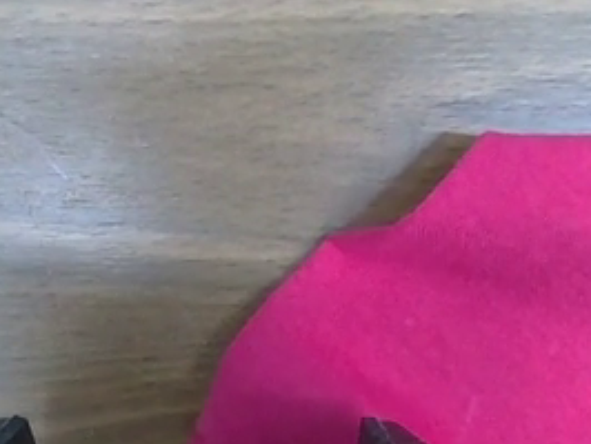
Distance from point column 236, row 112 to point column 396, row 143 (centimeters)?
3.0
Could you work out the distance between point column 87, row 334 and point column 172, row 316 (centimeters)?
1.6
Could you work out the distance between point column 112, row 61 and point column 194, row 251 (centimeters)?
3.7
